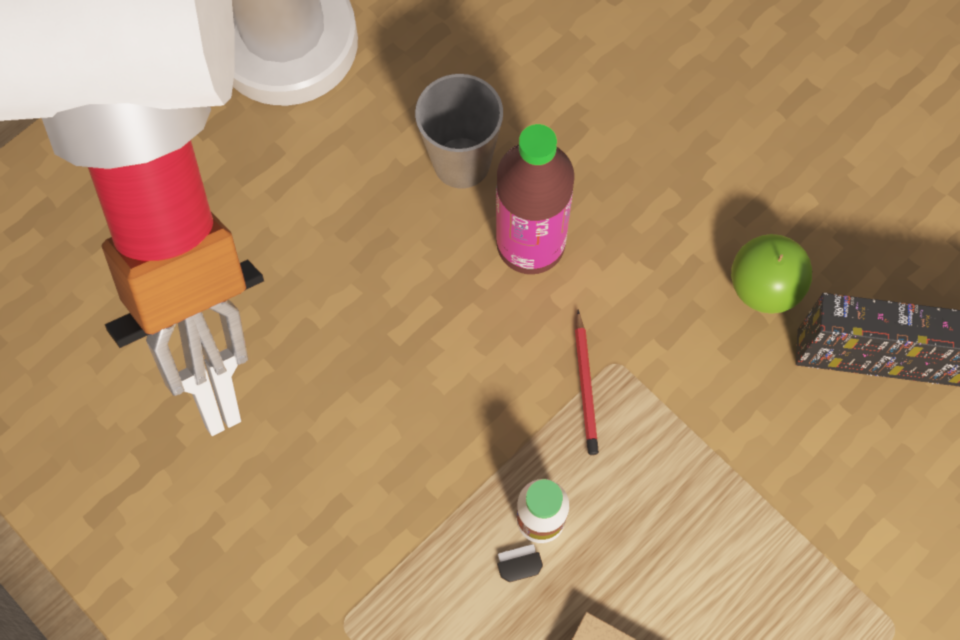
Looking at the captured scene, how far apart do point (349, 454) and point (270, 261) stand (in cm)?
20.4

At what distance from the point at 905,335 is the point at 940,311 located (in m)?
0.038

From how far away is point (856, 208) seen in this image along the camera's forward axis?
1.231 m

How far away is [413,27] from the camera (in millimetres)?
1302

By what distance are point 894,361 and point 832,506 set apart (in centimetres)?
13.9

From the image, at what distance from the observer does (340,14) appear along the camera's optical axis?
1.267m

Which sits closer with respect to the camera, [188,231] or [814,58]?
[188,231]

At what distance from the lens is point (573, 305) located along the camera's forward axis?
1201mm

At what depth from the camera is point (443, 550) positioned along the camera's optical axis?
1.125 meters

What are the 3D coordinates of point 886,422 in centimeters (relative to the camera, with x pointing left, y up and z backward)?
(-36.6, -9.2, -116.1)

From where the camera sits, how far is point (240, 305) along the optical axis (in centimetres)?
120.4

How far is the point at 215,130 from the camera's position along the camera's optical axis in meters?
1.265

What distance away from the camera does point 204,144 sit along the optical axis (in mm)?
1260

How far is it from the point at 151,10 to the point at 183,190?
125 mm

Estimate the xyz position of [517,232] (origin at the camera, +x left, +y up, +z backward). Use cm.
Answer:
(-3.3, 7.6, -112.6)

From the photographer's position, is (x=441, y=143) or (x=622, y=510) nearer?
(x=622, y=510)

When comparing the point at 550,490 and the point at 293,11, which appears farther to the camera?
the point at 293,11
